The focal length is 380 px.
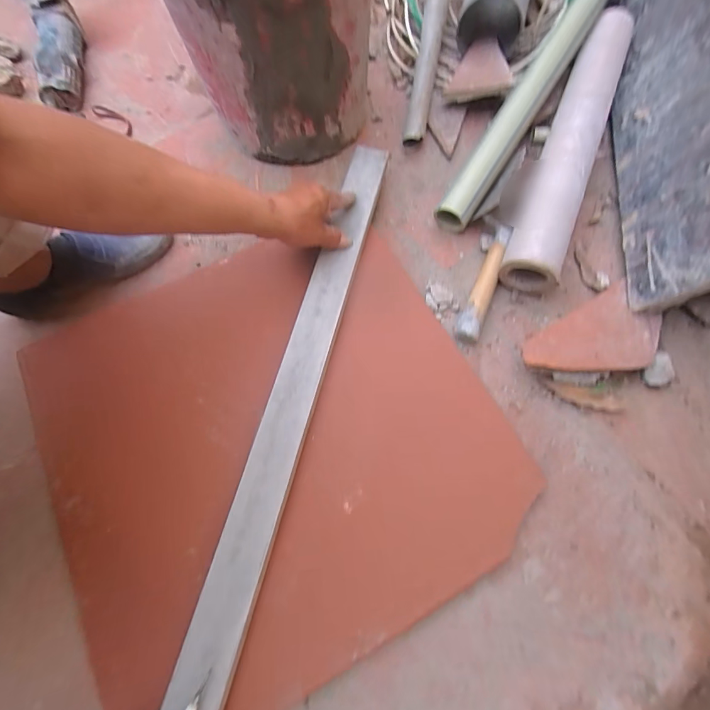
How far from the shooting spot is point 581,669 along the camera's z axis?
388mm

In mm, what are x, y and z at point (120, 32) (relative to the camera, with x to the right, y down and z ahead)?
(-477, -659, 781)

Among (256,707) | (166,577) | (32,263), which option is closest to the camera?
(256,707)

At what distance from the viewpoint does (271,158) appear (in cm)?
61.1

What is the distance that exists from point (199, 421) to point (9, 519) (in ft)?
0.796

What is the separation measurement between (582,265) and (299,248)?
15.87 inches

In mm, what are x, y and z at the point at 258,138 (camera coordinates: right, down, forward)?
(-147, -330, 581)

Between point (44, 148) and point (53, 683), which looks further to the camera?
point (53, 683)

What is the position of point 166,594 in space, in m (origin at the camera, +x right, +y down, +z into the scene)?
(-0.192, 0.244, 0.402)

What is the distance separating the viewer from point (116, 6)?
0.842m

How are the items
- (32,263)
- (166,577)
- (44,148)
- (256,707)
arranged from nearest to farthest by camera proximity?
(44,148)
(256,707)
(166,577)
(32,263)

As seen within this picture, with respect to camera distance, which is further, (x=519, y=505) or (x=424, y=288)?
(x=424, y=288)

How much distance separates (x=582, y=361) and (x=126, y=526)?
556 millimetres

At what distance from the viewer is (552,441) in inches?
18.14

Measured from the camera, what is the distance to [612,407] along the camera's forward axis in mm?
468

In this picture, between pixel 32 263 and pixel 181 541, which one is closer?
pixel 181 541

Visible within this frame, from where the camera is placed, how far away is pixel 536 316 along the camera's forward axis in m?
0.517

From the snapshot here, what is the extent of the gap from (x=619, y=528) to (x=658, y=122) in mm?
556

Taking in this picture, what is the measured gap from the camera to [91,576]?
41.3cm

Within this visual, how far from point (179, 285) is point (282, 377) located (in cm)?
21.2

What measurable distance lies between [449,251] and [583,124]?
0.844ft

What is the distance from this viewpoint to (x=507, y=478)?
438 millimetres

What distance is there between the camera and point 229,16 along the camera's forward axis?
420 millimetres
